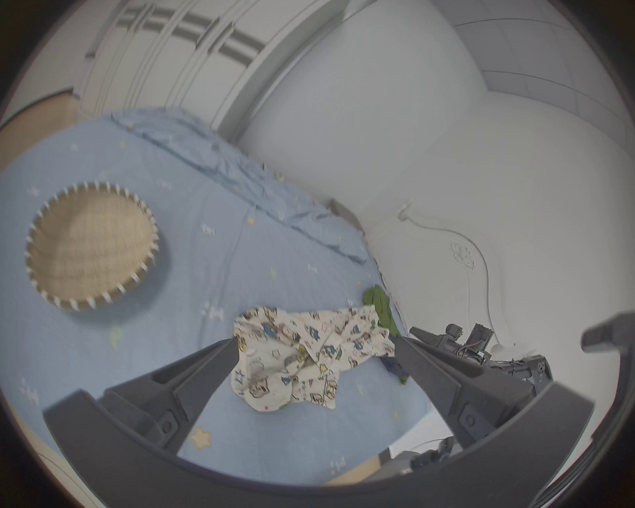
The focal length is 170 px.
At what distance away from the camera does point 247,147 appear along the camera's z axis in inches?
54.94

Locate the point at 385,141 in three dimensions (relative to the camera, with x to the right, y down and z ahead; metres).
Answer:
(0.687, -1.145, 1.486)

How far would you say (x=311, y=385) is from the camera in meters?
0.350

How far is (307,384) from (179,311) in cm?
32.1

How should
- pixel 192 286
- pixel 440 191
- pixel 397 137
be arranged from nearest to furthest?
pixel 192 286 < pixel 440 191 < pixel 397 137

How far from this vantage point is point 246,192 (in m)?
0.684

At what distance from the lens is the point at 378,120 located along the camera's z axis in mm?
1338

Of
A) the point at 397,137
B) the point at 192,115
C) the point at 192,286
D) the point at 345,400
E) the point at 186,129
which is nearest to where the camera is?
the point at 192,286

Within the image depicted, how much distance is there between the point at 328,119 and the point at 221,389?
184.4 centimetres

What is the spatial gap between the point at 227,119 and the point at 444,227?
1.687m

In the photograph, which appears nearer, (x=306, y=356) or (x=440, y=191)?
(x=306, y=356)

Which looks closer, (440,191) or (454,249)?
(454,249)

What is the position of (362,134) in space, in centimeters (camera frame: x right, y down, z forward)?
(43.5, -116.3, 143.2)

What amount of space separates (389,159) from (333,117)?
2.429 feet

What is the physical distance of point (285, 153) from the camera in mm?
1485

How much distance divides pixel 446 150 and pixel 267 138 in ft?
5.672

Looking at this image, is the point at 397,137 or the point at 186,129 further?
the point at 397,137

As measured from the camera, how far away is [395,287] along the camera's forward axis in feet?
3.819

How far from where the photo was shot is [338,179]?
5.654 feet

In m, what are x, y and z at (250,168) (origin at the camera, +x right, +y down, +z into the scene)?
(-0.340, -0.440, 0.792)

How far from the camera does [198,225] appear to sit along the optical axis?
0.423 m

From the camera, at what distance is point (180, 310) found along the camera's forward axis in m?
0.268

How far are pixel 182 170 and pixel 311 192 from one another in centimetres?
139.9
